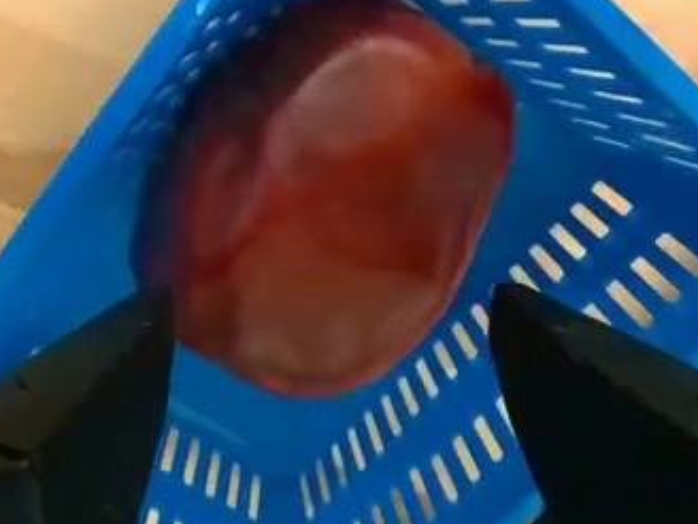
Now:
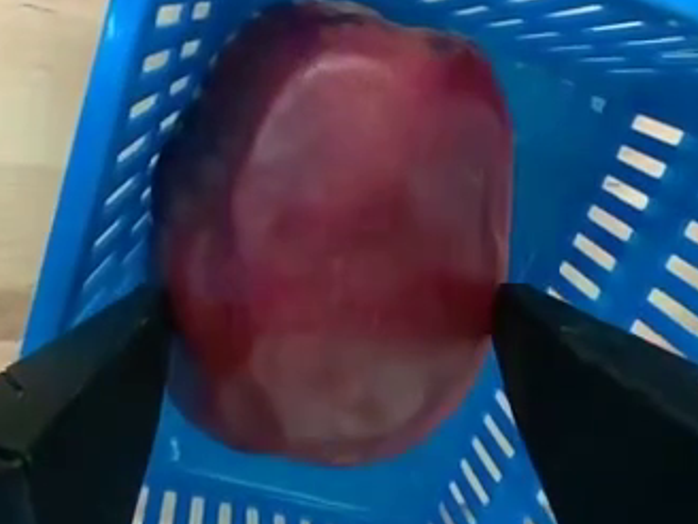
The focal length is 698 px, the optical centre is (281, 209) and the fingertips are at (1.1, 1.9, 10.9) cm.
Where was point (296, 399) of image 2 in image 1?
[257, 318]
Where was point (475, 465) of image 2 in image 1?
[361, 434]
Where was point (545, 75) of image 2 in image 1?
[539, 120]
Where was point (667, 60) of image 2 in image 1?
[643, 141]
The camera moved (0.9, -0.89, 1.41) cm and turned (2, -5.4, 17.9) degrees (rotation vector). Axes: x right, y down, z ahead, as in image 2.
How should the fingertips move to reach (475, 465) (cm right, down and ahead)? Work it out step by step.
In image 1: (361, 434)
Lens distortion: small
With the camera's turn undone = (361, 434) rotated by (-2, 5.4, -17.9) degrees = (501, 418)
Shift in y = 418 - 465 = -47 px
Pixels from centre = 418 - 209 = 209 px
Depth = (focal length * move down - pixels from centre * move ahead) / shift = (698 * (-0.89) - 209 * 1.41) / (-47) = (-621.22 - 294.69) / (-47) = -915.91 / (-47) = 19.5 cm
Right of the camera = (x - centre x) * depth / focal length = (475 - 281) * 19.5 / 698 = 5.4 cm
Down from the camera = (y - centre y) * depth / focal length = (465 - 209) * 19.5 / 698 = 7.2 cm
From the fingertips = (right, down, depth) - fingertips = (5.4, 7.2, 19.5) - (1.1, 1.9, 10.9) = (4.3, 5.3, 8.6) cm
Between the fingers? no
